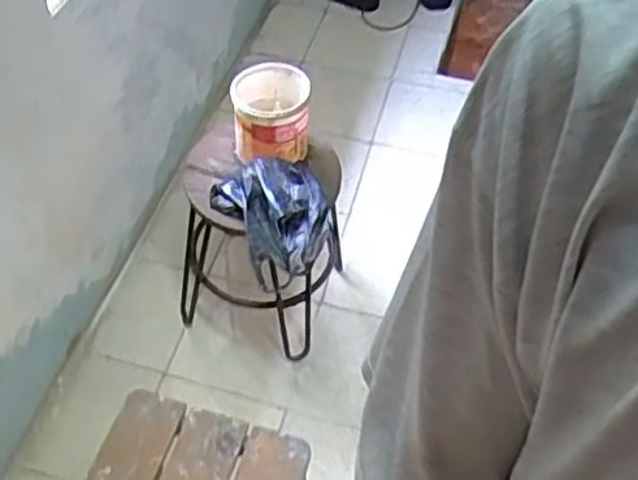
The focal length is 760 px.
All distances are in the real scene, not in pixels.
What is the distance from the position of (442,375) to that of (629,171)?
0.14m

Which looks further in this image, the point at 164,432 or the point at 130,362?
the point at 130,362

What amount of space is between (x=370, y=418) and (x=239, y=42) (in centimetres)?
251.1

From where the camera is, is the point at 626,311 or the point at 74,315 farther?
the point at 74,315

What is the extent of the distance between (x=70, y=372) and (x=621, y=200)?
5.527ft

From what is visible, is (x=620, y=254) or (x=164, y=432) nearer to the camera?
(x=620, y=254)

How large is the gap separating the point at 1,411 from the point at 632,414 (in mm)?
1525

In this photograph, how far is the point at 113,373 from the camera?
5.793 feet

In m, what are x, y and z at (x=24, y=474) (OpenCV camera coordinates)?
(-0.620, 0.492, 1.582)

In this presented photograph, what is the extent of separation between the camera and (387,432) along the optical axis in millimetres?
407

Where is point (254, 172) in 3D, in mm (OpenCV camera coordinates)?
(-133, -138, 1554)

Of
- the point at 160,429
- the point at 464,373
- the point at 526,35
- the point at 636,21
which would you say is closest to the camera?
the point at 636,21

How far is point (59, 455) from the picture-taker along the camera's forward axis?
1620 millimetres

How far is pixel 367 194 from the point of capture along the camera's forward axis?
7.449 ft

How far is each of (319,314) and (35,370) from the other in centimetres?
67.9

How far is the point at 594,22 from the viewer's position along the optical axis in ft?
0.82

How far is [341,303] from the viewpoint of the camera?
1.94 m

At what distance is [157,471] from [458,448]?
2.798 ft

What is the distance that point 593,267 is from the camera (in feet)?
0.86

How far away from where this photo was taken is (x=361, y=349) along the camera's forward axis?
190.1cm

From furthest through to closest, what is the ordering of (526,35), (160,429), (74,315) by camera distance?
(74,315)
(160,429)
(526,35)

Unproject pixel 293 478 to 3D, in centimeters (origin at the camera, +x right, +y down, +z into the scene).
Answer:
(-3.9, 34.7, 112.1)

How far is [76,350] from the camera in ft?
5.81
